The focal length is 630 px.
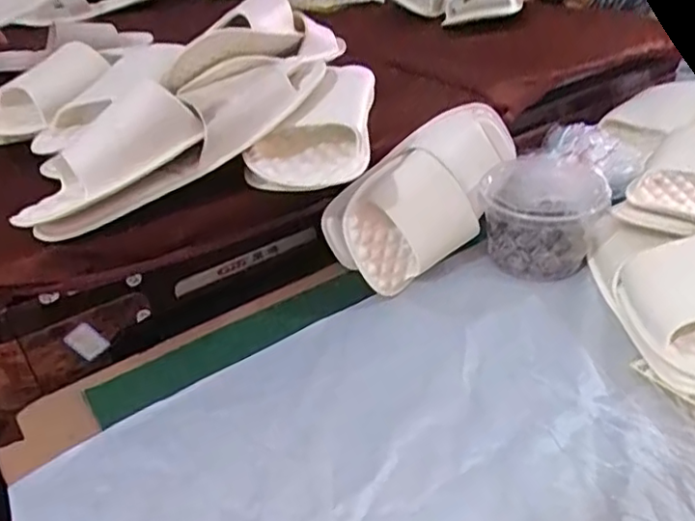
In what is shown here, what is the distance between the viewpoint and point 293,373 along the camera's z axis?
0.486m

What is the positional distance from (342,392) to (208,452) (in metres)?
0.106

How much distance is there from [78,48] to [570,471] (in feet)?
1.998

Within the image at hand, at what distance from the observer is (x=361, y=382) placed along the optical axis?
18.90 inches

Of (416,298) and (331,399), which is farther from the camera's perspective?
(416,298)

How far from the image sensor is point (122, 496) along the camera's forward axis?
409mm

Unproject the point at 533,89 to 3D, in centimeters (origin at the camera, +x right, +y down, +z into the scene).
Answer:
(20.7, -19.1, 69.9)

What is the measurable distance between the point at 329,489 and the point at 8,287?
27.0cm

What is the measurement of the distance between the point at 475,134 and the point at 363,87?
0.152 metres

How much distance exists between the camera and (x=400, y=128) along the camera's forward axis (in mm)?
611

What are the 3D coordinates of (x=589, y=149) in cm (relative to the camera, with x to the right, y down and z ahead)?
(26.9, -12.4, 69.5)

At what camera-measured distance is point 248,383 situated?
0.483 metres

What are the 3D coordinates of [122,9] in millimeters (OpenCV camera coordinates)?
(-393, -438, 1091)

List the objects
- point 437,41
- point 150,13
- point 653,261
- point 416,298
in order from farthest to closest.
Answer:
point 150,13 > point 437,41 > point 416,298 > point 653,261

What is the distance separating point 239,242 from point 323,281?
0.095 metres

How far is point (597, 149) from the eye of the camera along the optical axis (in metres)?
0.698

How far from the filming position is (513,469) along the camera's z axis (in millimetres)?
408

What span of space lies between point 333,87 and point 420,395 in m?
0.263

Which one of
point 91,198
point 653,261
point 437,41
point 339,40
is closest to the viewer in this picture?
point 91,198

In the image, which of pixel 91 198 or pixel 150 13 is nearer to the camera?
pixel 91 198

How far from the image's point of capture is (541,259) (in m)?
0.573

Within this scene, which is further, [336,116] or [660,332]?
[336,116]

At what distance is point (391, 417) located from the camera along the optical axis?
44.9 cm
